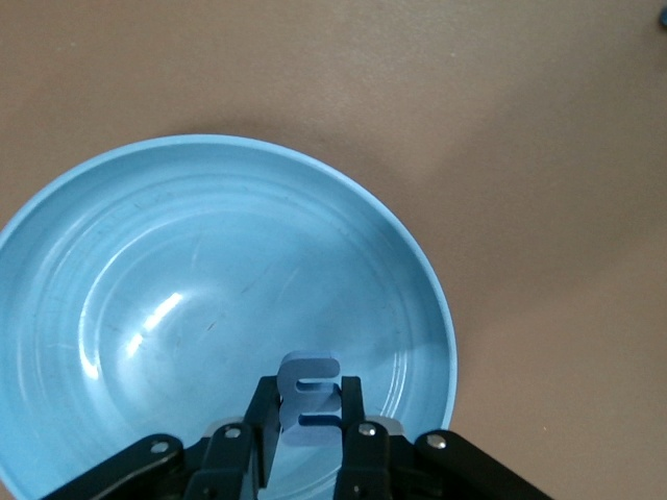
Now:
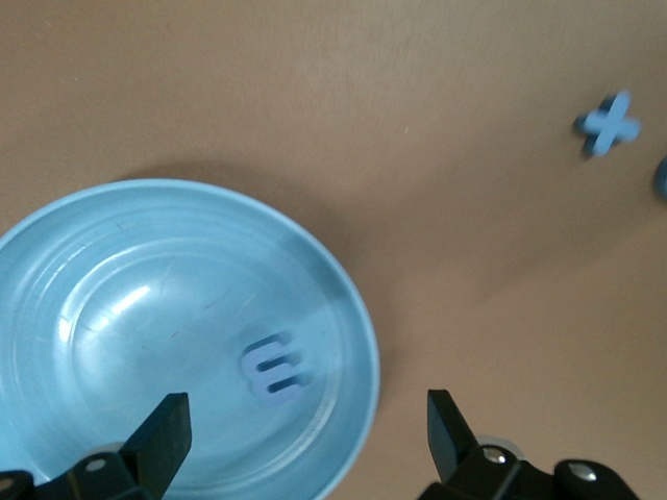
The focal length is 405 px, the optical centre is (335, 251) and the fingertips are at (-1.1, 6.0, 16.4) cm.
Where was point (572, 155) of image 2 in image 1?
[662, 53]
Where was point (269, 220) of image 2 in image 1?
[306, 173]
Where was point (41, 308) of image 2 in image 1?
[61, 311]
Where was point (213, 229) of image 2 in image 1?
[242, 197]
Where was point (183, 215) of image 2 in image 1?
[207, 184]
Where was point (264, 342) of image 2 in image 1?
[313, 326]
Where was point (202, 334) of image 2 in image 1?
[242, 323]
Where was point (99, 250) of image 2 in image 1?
[117, 236]
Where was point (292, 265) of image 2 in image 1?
[337, 228]
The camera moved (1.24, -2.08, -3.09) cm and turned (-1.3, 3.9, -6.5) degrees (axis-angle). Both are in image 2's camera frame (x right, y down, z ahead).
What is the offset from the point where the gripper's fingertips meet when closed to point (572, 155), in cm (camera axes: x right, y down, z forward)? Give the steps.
Same point in image 1: (662, 53)
Lens distortion: small
Corrected for the turn = (662, 53) rotated by (1.3, -3.9, 6.5) degrees = (641, 88)
Parallax in x = 641 - 572 = 69 px
Pixels from centre = 641 - 335 = 306 px
Depth = (focal length × move right - pixels from centre × move ahead) / parallax = (405 × 1.24 - 306 × (-3.09)) / 69 = (502.2 - (-945.54)) / 69 = 1447.74 / 69 = 21.0 cm
Right of the camera = (x - centre x) × depth / focal length = (572 - 335) × 21.0 / 405 = 12.3 cm
Down from the camera = (y - centre y) × depth / focal length = (155 - 251) × 21.0 / 405 = -5.0 cm
From the fingertips = (right, down, depth) - fingertips = (12.3, -5.0, 21.0) - (-1.1, 6.0, 16.4) = (13.4, -11.0, 4.6) cm
Between the fingers? no
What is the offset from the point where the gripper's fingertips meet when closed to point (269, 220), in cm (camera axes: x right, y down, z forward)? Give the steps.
Same point in image 1: (306, 173)
Lens distortion: small
Corrected for the turn = (306, 173) rotated by (1.3, -3.9, 6.5) degrees = (288, 159)
Parallax in y = 159 - 220 = -61 px
Pixels from centre = 159 - 251 = -92 px
Depth = (focal length × move down - pixels from centre × move ahead) / parallax = (405 × (-2.08) - (-92) × (-3.09)) / (-61) = (-842.4 - 284.28) / (-61) = -1126.68 / (-61) = 18.5 cm
Right of the camera = (x - centre x) × depth / focal length = (269 - 335) × 18.5 / 405 = -3.0 cm
Down from the camera = (y - centre y) × depth / focal length = (220 - 251) × 18.5 / 405 = -1.4 cm
From the fingertips = (right, down, depth) - fingertips = (-3.0, -1.4, 18.5) - (-1.1, 6.0, 16.4) = (-1.9, -7.4, 2.1) cm
Between the fingers? no
